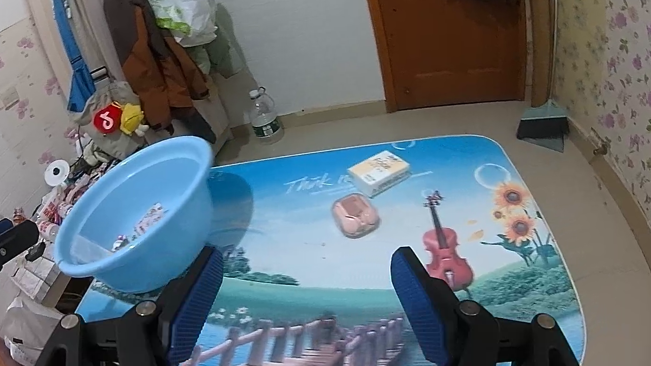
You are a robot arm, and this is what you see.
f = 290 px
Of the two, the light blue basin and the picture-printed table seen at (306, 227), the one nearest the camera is the picture-printed table.
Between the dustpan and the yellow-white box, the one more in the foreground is the yellow-white box.
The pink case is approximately 4.3 cm in width.
